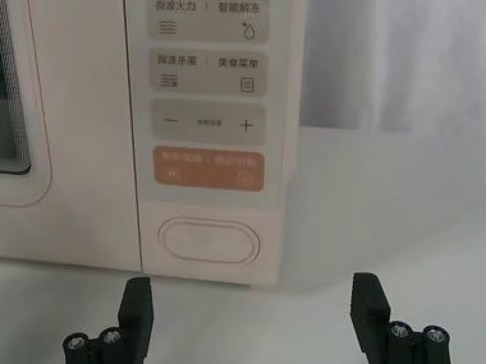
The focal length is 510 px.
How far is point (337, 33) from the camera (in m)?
0.584
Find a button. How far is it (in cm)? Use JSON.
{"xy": [207, 240], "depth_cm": 28.4}
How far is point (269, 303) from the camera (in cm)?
29.7
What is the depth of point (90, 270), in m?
0.320
